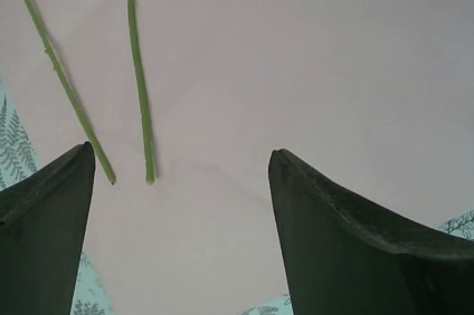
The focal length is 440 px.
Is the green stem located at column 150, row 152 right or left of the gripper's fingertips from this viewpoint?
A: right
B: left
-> B: left
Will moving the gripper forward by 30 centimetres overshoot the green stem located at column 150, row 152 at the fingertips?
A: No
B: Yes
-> B: Yes
